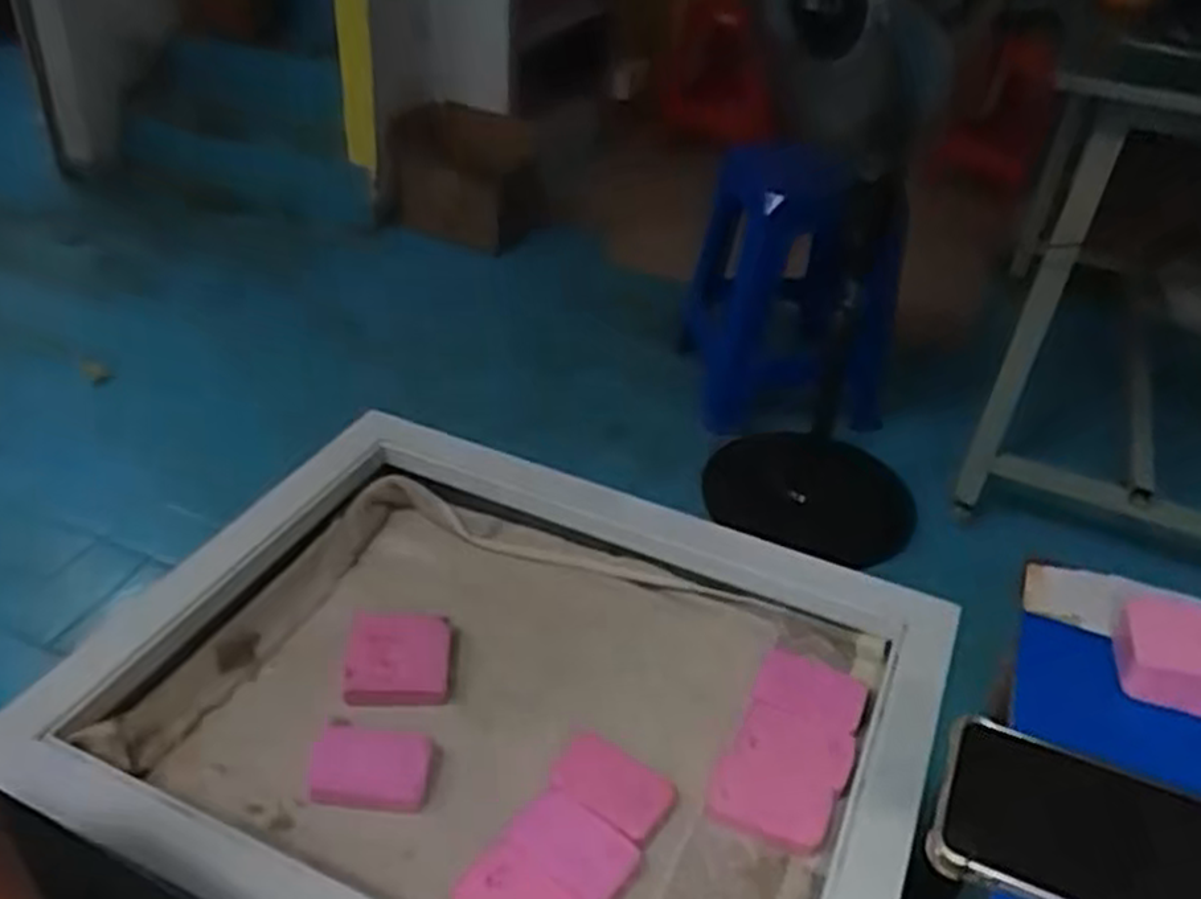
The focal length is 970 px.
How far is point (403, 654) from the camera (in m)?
0.668
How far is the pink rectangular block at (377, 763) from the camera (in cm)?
60.3
